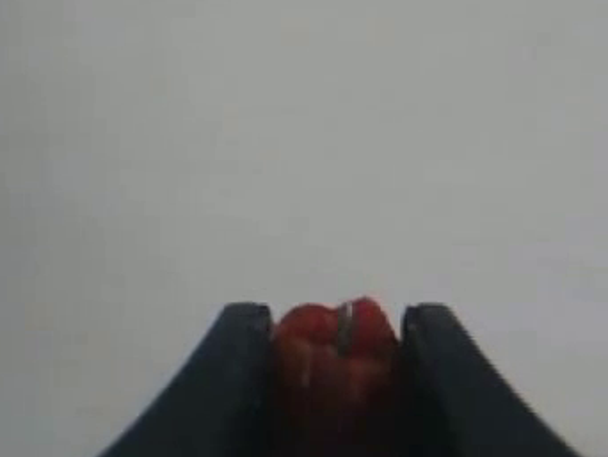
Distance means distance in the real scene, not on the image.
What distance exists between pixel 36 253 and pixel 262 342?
0.319 meters

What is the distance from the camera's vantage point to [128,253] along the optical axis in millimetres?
377

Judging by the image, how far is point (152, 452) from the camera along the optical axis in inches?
3.27

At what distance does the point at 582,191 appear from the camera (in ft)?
0.929

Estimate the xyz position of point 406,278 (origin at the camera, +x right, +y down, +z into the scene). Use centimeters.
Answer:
(3.6, 1.7, 31.1)

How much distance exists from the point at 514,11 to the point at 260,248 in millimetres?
131

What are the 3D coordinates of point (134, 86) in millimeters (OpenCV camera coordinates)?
(-76, -64, 391)

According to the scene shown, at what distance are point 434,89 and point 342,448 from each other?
226mm

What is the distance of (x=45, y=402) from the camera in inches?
15.23

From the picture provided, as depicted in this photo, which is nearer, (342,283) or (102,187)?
(342,283)

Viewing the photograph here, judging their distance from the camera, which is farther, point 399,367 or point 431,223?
point 431,223

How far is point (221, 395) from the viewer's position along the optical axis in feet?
0.306

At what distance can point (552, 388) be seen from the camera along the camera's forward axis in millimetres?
281

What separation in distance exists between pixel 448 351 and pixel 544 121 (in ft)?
0.678

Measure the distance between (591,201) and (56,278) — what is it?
0.233 m

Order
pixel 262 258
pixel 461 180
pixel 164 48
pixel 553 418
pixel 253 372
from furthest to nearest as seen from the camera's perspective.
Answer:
pixel 164 48 → pixel 262 258 → pixel 461 180 → pixel 553 418 → pixel 253 372

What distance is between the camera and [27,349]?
397mm

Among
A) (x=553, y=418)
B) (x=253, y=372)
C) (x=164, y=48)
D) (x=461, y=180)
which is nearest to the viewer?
(x=253, y=372)

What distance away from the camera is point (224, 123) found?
14.27 inches

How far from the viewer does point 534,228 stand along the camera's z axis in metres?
0.290

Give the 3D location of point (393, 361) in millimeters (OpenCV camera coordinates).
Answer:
(11, 16, 111)
